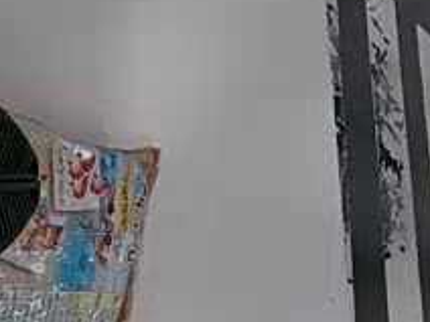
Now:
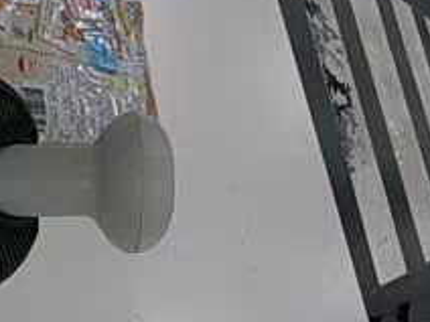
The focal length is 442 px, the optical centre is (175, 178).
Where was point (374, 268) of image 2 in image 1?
out of view
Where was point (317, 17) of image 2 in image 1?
[382, 86]
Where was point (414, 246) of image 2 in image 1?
out of view
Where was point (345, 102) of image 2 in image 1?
[395, 181]
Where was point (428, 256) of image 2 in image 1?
out of view
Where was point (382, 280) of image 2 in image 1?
out of view
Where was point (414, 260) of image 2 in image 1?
out of view
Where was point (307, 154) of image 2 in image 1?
[330, 319]
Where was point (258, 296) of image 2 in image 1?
out of view
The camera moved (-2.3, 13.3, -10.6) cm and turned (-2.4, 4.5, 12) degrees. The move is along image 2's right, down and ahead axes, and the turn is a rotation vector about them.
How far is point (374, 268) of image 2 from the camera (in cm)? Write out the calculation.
In image 1: out of view, so can't triangulate
Depth by eye ≈ 231.1 cm
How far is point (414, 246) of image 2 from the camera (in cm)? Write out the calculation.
In image 1: out of view, so can't triangulate
Depth by eye ≈ 275.3 cm
